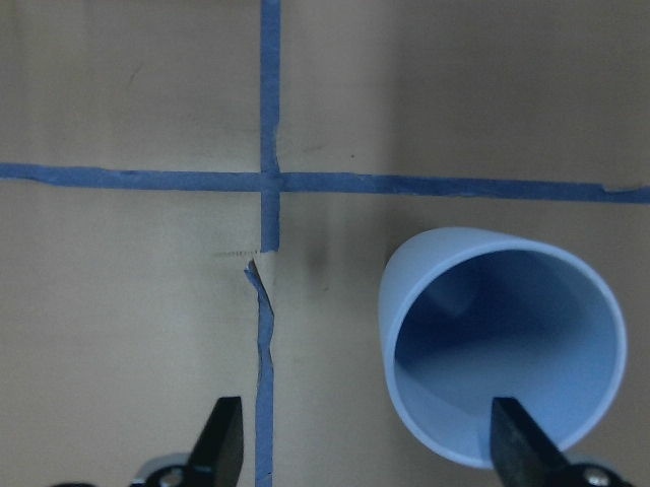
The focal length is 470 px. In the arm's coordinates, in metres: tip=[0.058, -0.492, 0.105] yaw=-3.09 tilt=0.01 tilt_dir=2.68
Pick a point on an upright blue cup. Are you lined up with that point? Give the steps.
Upright blue cup: pixel (503, 336)
Where the gripper would land: (349, 326)
Error right in the image ≈ 0.072 m
Error up in the image ≈ 0.004 m
Image right, in the arm's axes = (cos(yaw), sin(yaw)) = (cos(-3.09), sin(-3.09)) = (-0.999, -0.052)
Image up, in the arm's axes = (-sin(yaw), cos(yaw)) = (0.052, -0.999)
Move = error right × image right + error up × image up = 0.072 × (-0.999, -0.052) + 0.004 × (0.052, -0.999) = (-0.072, -0.008) m
Goal = tip + move = (0.058, -0.492) + (-0.072, -0.008) = (-0.014, -0.500) m
Length of the move = √((-0.072)² + (-0.008)²) = 0.072 m
Lined up (within 0.02 m)? 0.072 ≥ 0.02, so no
